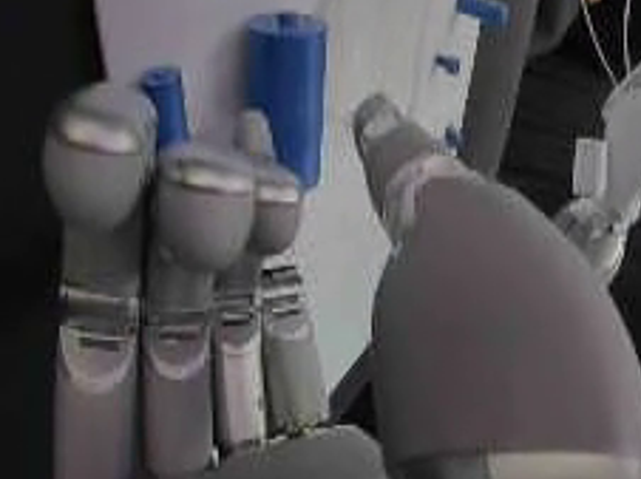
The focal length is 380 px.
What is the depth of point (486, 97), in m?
0.519
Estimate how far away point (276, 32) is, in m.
0.143
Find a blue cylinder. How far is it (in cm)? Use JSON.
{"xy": [285, 55], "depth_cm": 14.4}
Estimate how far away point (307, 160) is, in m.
0.169
